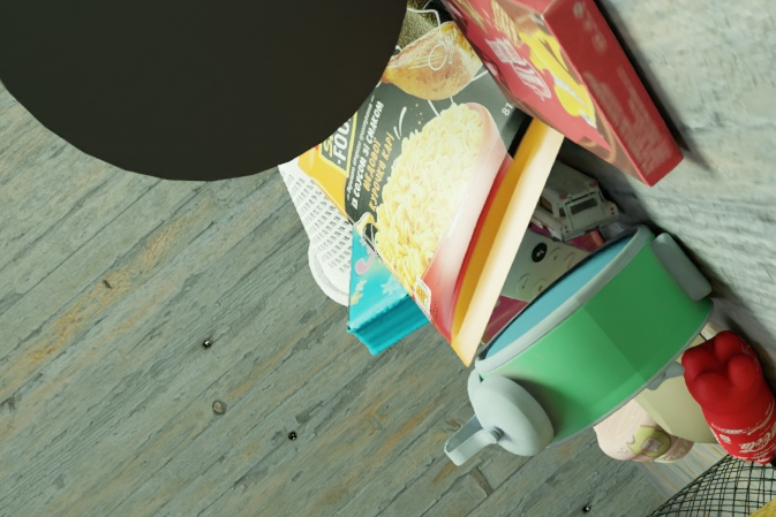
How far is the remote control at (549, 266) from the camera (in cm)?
66.8
